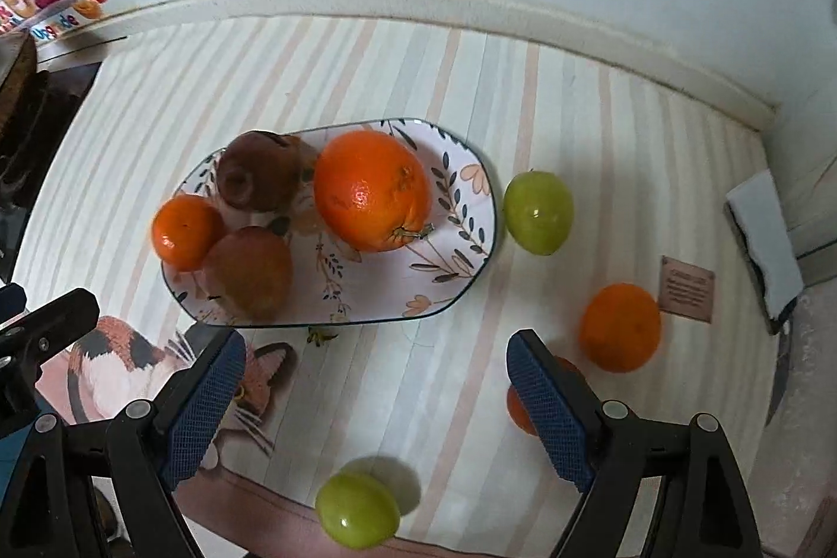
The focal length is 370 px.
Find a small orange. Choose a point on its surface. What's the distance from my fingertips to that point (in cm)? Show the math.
Where the fingertips would meet: pixel (377, 334), depth ≈ 12.9 cm
Small orange: pixel (372, 187), depth ≈ 21.5 cm
Forward = object depth − fingertip depth = 21.5 − 12.9 = 8.6 cm
Right of the fingertips ≈ -0.2 cm
Down from the fingertips ≈ -6.3 cm
Total distance = √(forward² + right² + down²) = √(8.6² + (-0.2)² + (-6.3)²) = 10.7 cm
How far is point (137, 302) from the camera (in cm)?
30.5
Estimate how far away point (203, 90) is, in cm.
37.4
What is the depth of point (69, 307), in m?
0.108
